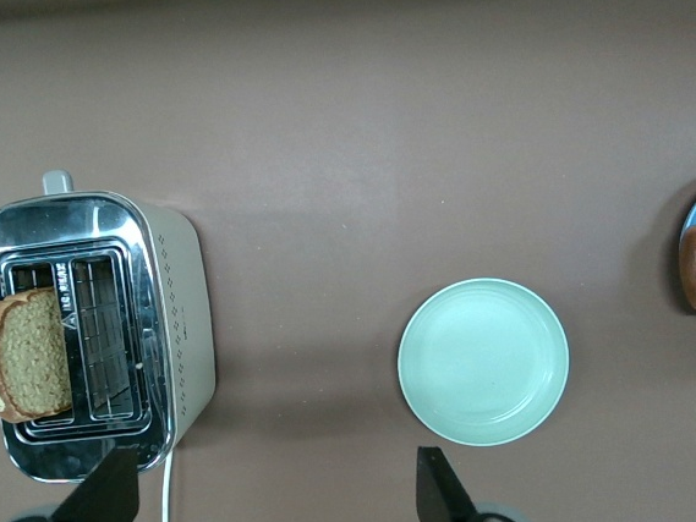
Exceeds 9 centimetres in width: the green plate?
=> yes
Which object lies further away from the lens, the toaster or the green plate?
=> the green plate
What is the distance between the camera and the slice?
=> approx. 37.5 centimetres
